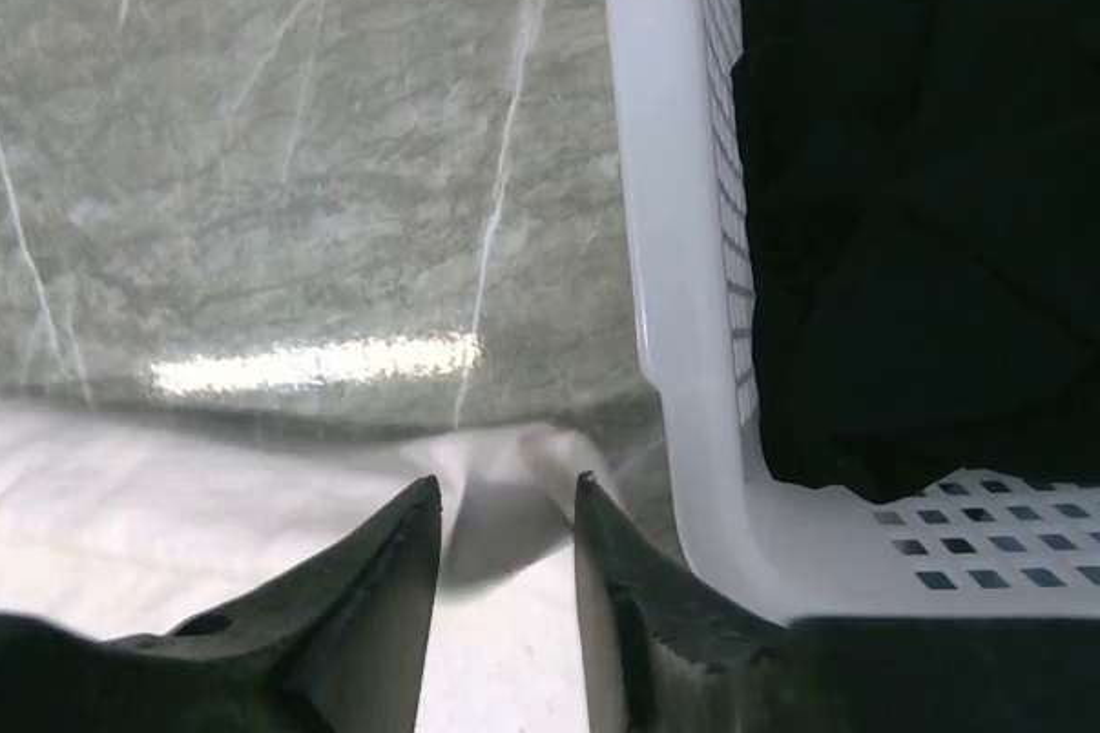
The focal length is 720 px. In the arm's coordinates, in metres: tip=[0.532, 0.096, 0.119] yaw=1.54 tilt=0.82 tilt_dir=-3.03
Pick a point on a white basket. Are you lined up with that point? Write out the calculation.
White basket: pixel (987, 544)
Where the gripper would land if lowered straight down: (561, 444)
Error right in the picture ≈ 0.105 m
Error up in the picture ≈ -0.013 m
Picture right, in the arm's axes = (cos(yaw), sin(yaw)) = (cos(1.54), sin(1.54)) = (0.031, 1.000)
Picture up, in the arm's axes = (-sin(yaw), cos(yaw)) = (-1.000, 0.031)
Move = error right × picture right + error up × picture up = 0.105 × (0.031, 1.000) + (-0.013) × (-1.000, 0.031) = (0.016, 0.105) m
New position = tip + move = (0.532, 0.096) + (0.016, 0.105) = (0.548, 0.201) m
Distance to move = √(0.016² + 0.105²) = 0.106 m
Lined up (within 0.02 m)? 0.106 ≥ 0.02, so no
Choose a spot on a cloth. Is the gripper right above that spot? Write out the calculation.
Cloth: pixel (920, 110)
Where the gripper would land if lowered straight down: (561, 444)
Error right in the picture ≈ 0.099 m
Error up in the picture ≈ 0.094 m
Picture right, in the arm's axes = (cos(yaw), sin(yaw)) = (cos(1.54), sin(1.54)) = (0.031, 1.000)
Picture up, in the arm's axes = (-sin(yaw), cos(yaw)) = (-1.000, 0.031)
Move = error right × picture right + error up × picture up = 0.099 × (0.031, 1.000) + 0.094 × (-1.000, 0.031) = (-0.091, 0.102) m
New position = tip + move = (0.532, 0.096) + (-0.091, 0.102) = (0.441, 0.198) m
Distance to move = √((-0.091)² + 0.102²) = 0.137 m
Lined up (within 0.02 m)? 0.137 ≥ 0.02, so no
